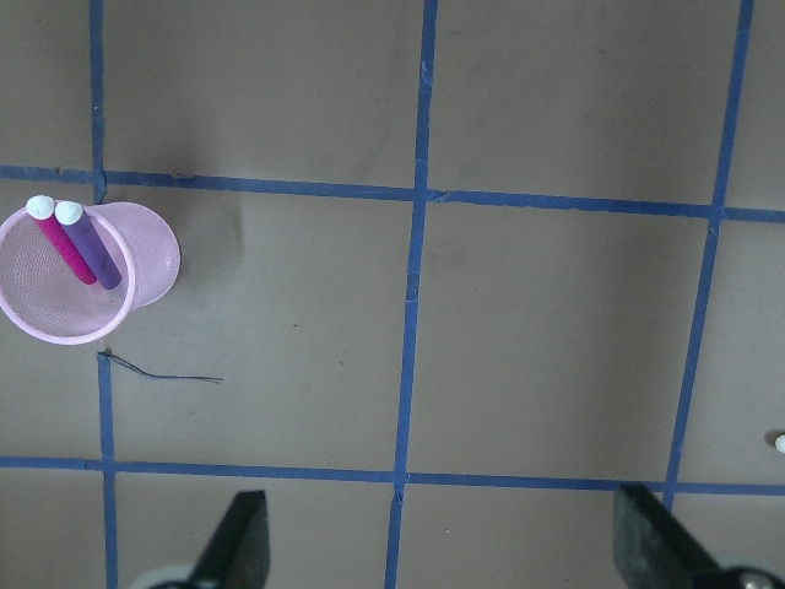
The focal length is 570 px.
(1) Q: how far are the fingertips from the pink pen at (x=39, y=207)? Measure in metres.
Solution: The pink pen at (x=39, y=207) is 0.292 metres away.
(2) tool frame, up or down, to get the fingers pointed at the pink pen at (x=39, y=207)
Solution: Shift up.
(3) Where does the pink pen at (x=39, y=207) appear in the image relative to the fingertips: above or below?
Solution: The pink pen at (x=39, y=207) appears above the fingertips in the image.
